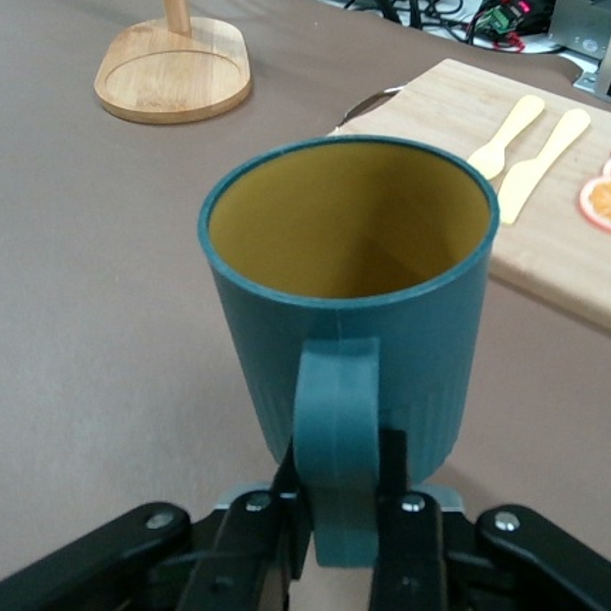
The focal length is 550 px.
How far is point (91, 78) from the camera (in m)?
0.52
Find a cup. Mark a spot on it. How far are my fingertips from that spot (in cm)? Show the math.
Where the fingertips would meet: pixel (347, 484), depth ~ 16.4 cm
Cup: pixel (347, 245), depth ~ 18.0 cm
Ahead = object depth - fingertip depth = 18.0 - 16.4 = 1.6 cm
Right of the fingertips ~ -0.1 cm
Down from the fingertips ~ -7.2 cm
Total distance = sqrt(ahead**2 + right**2 + down**2) = sqrt(1.6**2 + (-0.1)**2 + (-7.2)**2) = 7.4 cm
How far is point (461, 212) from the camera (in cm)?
15.3
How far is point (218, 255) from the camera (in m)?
0.13
